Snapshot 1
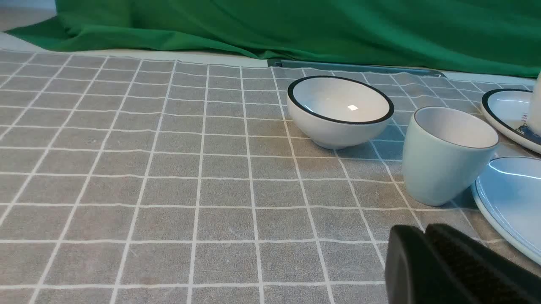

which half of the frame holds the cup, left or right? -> right
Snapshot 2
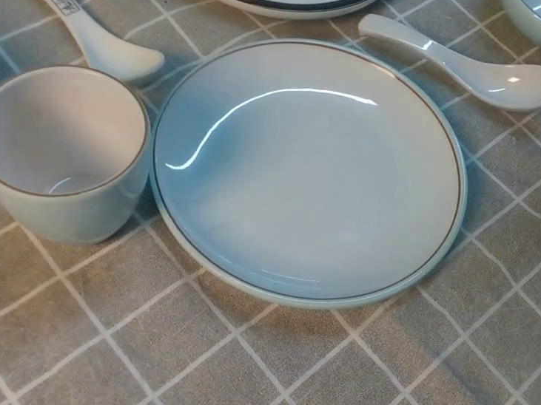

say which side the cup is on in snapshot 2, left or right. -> left
